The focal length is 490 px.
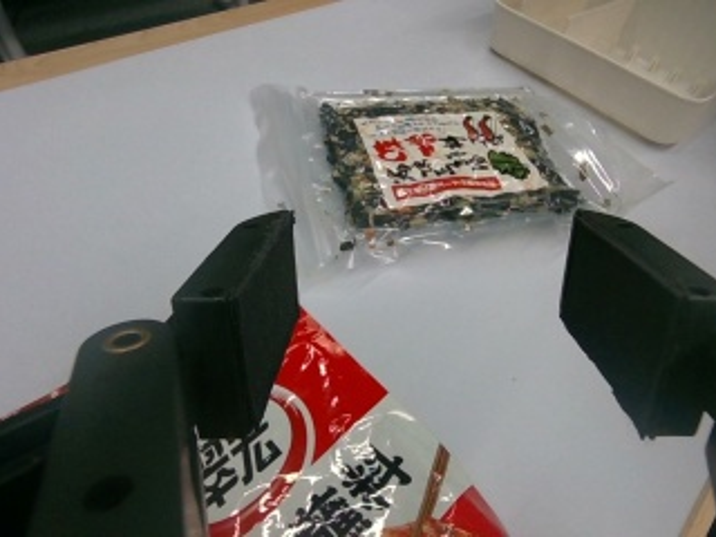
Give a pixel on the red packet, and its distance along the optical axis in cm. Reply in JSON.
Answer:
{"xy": [352, 470], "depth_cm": 22.0}

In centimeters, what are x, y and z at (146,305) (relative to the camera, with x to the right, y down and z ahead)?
(-11.3, 2.0, 27.2)

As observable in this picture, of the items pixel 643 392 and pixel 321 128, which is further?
pixel 321 128

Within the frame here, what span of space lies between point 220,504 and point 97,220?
0.191m

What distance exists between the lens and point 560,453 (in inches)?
9.16

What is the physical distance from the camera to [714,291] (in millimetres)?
70

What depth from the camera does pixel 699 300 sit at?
0.068 meters

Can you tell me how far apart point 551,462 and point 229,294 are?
0.212m

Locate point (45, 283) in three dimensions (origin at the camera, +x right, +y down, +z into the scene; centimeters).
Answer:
(-16.8, 0.8, 27.7)

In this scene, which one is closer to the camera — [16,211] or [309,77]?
[16,211]

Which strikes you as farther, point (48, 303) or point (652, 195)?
point (652, 195)

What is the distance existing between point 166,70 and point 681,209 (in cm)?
43.1

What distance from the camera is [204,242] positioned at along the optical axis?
30.3 centimetres

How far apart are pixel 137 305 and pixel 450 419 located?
17.6 cm

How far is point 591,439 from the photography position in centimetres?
23.8

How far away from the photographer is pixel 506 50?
1.530 feet

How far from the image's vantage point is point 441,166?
1.117 ft

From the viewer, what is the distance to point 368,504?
0.211m
